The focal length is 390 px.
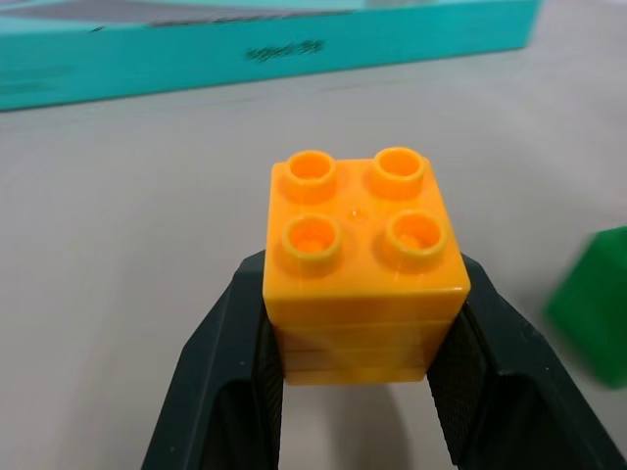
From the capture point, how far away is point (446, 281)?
0.210 feet

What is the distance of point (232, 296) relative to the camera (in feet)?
0.24

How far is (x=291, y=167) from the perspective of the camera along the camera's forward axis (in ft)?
0.25

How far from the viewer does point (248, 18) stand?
0.27m

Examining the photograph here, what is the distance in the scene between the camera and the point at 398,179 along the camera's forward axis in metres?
0.07

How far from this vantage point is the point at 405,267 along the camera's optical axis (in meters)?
0.06

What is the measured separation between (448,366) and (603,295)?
0.06 metres

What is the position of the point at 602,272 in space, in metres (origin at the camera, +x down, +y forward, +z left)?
(0.010, 0.103, -0.077)

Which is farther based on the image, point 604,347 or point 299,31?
point 299,31

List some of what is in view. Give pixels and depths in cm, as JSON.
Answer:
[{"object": "orange cube", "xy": [362, 267], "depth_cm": 6.5}]

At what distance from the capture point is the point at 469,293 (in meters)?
0.07

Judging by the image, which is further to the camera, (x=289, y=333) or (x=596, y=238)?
(x=596, y=238)

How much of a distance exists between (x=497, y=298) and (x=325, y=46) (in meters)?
0.28

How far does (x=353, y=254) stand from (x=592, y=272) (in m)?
0.08

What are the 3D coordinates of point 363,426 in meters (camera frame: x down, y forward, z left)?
(0.045, 0.091, -0.012)

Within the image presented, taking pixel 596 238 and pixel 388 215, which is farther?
pixel 596 238

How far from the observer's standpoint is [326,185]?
0.07 metres

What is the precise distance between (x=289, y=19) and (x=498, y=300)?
0.894 feet
